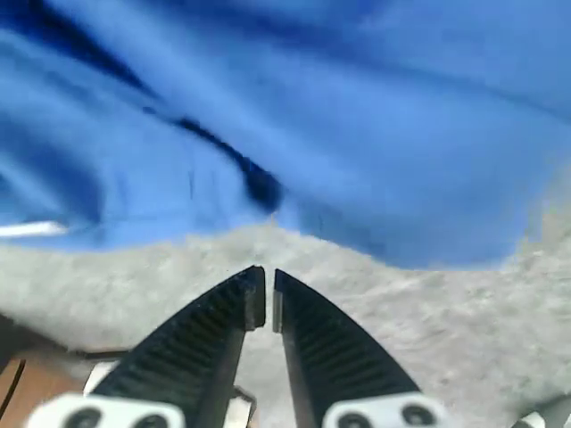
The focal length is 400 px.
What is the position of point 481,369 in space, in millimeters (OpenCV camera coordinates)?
(93, 77, 200)

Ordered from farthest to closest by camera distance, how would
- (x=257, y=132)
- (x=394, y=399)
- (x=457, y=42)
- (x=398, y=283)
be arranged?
1. (x=398, y=283)
2. (x=257, y=132)
3. (x=457, y=42)
4. (x=394, y=399)

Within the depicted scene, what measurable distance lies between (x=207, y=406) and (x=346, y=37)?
9.6 centimetres

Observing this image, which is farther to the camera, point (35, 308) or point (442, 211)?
point (35, 308)

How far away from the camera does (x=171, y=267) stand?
0.587 ft

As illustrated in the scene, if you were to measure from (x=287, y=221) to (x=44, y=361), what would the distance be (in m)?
0.204

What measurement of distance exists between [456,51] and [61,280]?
196 millimetres

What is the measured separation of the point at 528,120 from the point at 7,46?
157 mm

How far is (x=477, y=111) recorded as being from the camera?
118mm

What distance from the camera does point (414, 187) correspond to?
0.137 metres

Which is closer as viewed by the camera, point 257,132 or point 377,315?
point 257,132

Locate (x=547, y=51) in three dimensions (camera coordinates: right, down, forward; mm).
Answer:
(66, -43, 105)

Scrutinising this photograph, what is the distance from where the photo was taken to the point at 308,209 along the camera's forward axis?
148 millimetres

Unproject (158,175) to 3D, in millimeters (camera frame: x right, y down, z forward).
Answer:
(-50, -14, 147)

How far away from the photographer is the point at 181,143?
0.139 m

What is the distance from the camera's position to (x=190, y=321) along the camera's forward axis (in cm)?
10.4

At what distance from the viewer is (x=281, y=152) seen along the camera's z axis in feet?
0.439

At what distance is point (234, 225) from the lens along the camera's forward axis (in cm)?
15.8

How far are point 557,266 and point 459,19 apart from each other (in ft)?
0.329

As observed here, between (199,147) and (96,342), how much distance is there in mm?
158

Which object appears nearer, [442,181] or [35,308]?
[442,181]

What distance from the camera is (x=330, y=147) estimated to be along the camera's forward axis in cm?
13.2

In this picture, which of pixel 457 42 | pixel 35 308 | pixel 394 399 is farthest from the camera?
pixel 35 308
